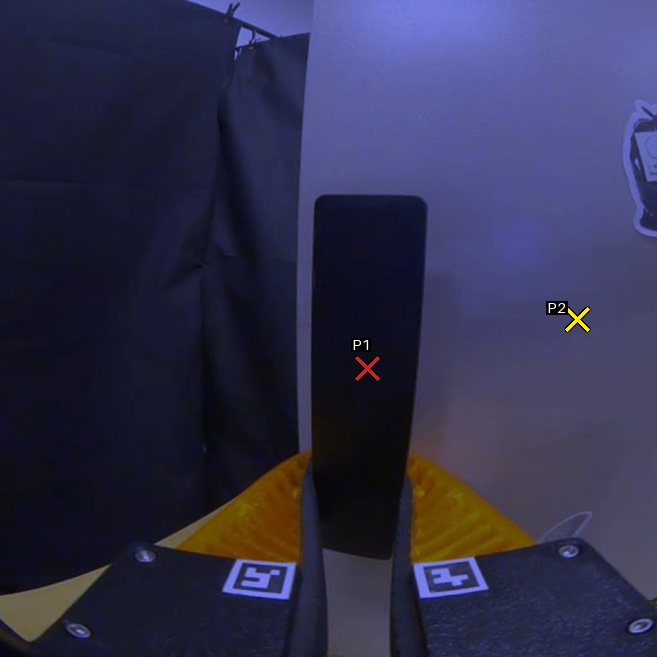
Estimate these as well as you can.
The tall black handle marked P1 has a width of 0.032 metres.
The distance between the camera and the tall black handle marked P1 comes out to 0.114 metres.
